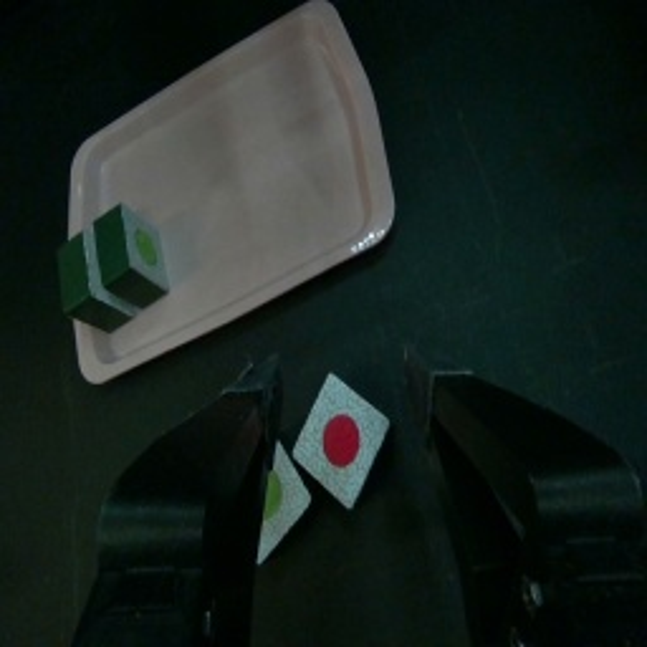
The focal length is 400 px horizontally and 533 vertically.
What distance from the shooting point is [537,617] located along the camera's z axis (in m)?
0.072

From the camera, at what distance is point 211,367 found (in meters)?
0.242

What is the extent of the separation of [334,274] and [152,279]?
116mm

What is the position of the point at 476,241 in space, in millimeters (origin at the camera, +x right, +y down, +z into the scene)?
(84, -33, 221)

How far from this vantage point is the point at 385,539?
19.5cm

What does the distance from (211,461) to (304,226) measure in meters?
0.180

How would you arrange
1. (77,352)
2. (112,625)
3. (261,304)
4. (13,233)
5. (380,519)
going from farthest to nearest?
(13,233) > (77,352) > (261,304) > (380,519) > (112,625)

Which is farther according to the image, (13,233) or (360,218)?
(13,233)

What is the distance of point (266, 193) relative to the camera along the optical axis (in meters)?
0.262

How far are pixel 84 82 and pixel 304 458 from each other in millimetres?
326

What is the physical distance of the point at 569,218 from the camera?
0.693 ft

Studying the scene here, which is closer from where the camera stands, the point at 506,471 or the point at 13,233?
the point at 506,471

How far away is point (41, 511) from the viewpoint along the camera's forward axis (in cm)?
24.7

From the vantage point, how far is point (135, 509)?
2.80 inches

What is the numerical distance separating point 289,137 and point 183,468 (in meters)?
0.222

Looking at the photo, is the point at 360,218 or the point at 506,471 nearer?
the point at 506,471

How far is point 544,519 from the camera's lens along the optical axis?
7.0cm

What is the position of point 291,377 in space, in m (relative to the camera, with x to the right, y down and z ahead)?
(-0.019, 0.024, 0.228)

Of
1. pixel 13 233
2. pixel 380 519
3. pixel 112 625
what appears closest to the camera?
pixel 112 625

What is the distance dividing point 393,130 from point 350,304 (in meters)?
0.092

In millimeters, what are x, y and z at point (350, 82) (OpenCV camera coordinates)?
(16, -115, 253)

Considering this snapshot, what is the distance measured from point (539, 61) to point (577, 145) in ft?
0.162

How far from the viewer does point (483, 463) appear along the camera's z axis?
3.51 inches
